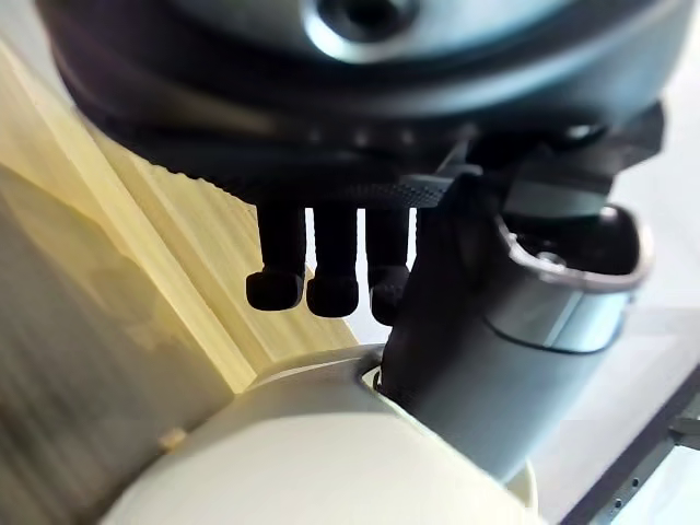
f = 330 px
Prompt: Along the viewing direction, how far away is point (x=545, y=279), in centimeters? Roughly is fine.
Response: 4 centimeters.

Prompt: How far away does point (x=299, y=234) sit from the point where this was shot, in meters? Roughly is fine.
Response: 0.12 meters.

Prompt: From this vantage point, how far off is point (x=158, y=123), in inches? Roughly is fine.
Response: 2 inches.

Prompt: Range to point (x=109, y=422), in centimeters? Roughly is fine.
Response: 7 centimeters.

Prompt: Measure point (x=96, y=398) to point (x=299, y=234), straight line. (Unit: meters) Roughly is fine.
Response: 0.08 meters.

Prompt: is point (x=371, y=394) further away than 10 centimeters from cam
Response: No.

